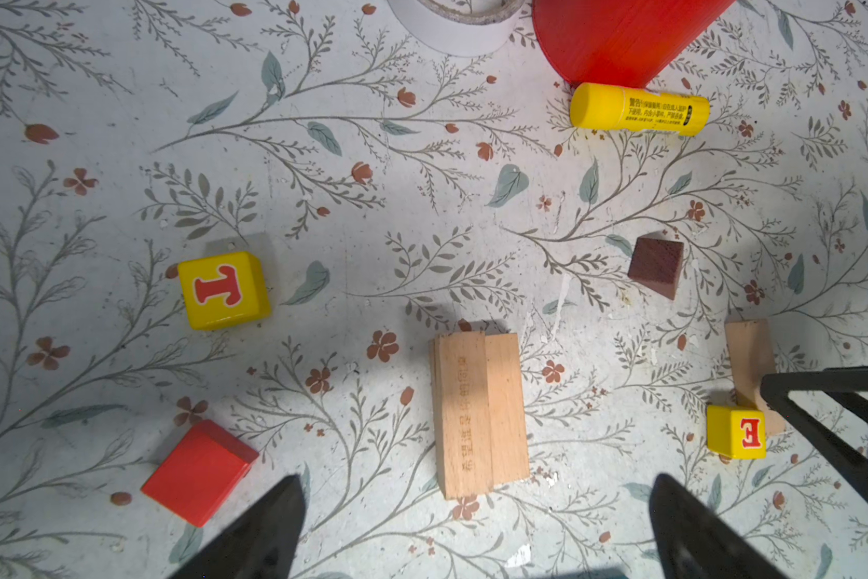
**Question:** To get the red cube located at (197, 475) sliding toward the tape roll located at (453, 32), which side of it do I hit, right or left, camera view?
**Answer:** left

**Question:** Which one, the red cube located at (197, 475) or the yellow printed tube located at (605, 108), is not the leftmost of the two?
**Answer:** the yellow printed tube

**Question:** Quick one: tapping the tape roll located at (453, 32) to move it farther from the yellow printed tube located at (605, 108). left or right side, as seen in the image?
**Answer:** right

